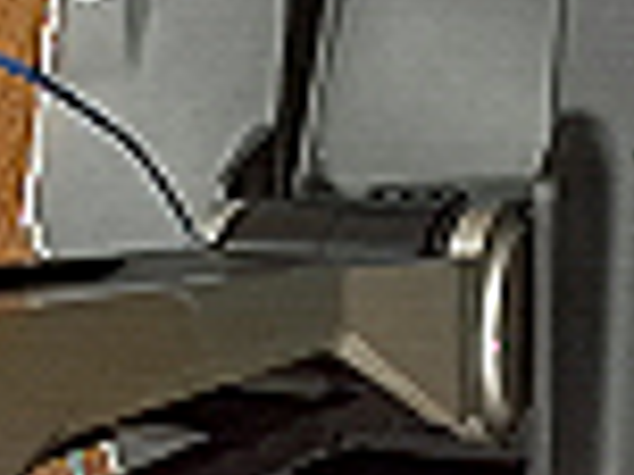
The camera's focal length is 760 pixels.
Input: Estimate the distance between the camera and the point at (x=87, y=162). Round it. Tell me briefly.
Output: Somewhere near 60 centimetres.
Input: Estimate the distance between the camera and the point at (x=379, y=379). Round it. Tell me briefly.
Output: Somewhere near 30 centimetres.
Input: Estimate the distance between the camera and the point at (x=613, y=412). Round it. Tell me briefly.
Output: Somewhere near 37 centimetres.
